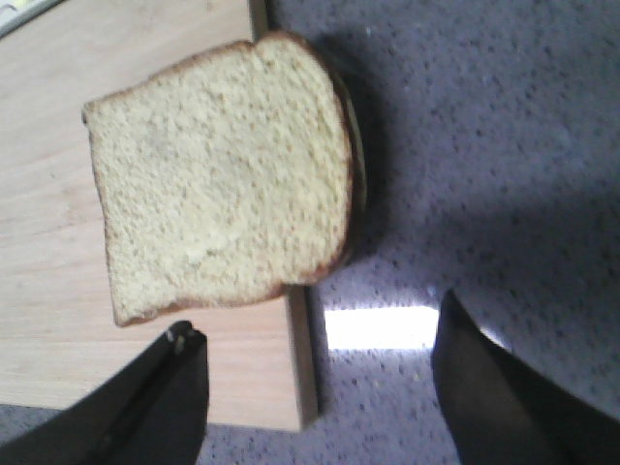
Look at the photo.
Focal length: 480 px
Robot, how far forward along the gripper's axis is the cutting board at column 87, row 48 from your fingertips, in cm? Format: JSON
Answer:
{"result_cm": 19.7}
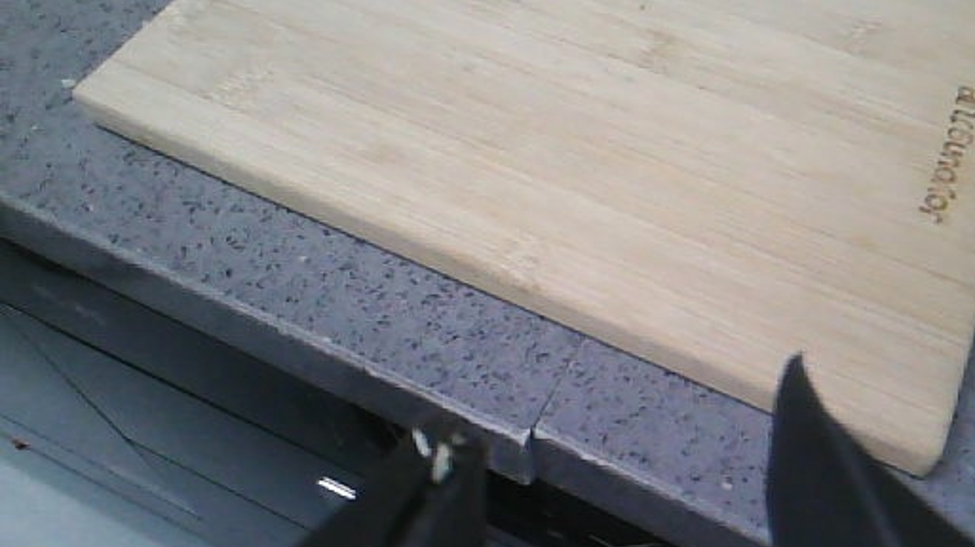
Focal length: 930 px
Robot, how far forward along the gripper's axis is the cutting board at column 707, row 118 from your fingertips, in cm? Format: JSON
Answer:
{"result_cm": 24.1}
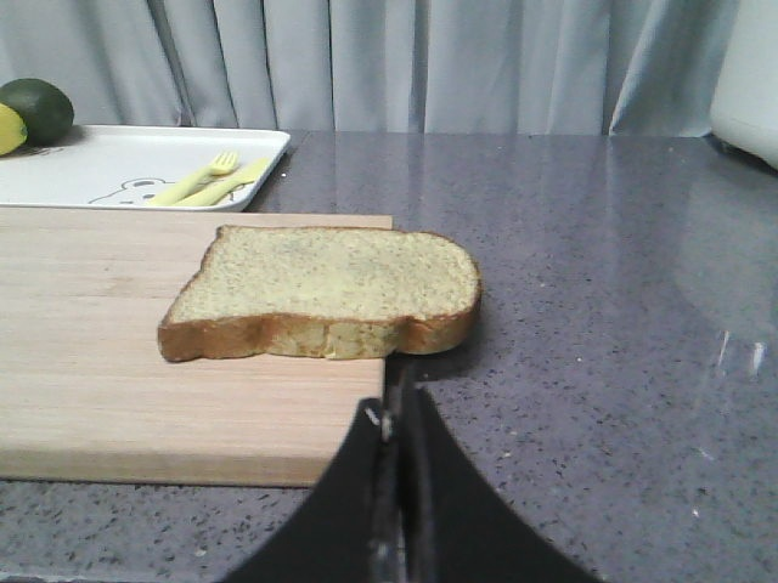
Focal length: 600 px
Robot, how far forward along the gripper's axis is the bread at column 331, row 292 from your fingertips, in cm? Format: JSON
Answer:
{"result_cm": 15.8}
